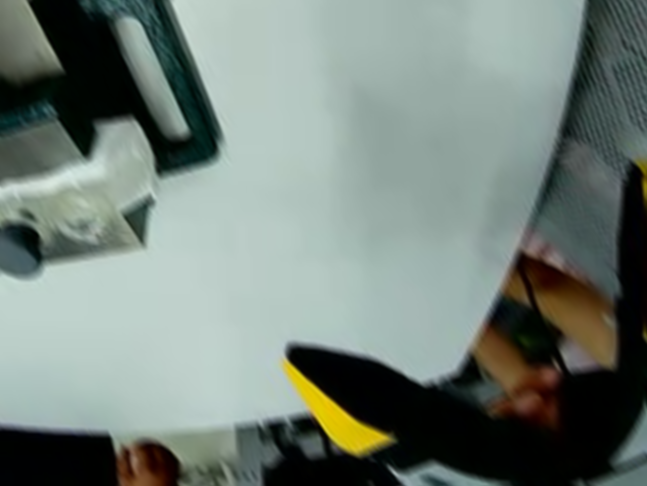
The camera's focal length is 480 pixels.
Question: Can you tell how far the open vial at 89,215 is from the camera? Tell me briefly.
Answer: 13.1 cm from the camera.

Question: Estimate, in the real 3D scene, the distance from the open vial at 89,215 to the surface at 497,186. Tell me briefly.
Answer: Somewhere around 20.3 cm.

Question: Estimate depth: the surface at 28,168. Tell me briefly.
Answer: The depth is 11.6 cm.

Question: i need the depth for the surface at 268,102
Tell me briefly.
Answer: Looks like 17.2 cm.

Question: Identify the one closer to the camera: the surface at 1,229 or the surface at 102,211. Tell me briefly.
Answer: The surface at 1,229 is nearer.

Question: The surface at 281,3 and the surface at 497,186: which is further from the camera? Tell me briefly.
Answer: The surface at 497,186, I'd say.

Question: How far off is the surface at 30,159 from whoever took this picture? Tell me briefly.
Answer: Roughly 11.4 cm.

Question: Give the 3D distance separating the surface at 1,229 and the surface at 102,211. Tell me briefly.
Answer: Approximately 3.2 cm.

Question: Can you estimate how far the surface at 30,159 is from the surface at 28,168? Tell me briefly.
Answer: Estimated: 0.3 cm.

